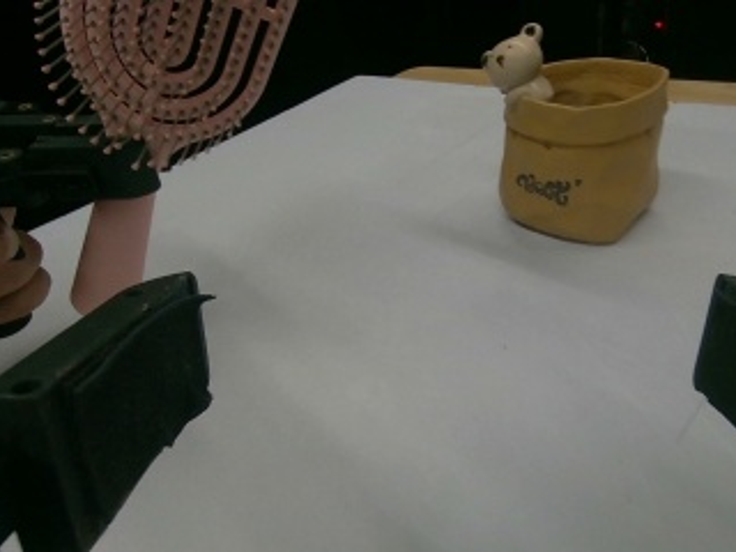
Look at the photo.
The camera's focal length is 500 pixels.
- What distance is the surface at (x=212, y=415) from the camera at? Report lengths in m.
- 0.232m
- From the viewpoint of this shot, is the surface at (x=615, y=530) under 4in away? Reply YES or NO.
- NO
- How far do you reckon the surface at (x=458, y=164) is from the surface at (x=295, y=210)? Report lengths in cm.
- 12.8cm
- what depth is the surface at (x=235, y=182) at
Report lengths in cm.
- 45.1cm
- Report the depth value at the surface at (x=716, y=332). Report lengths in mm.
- 74mm
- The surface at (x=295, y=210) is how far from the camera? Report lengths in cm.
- 37.9cm
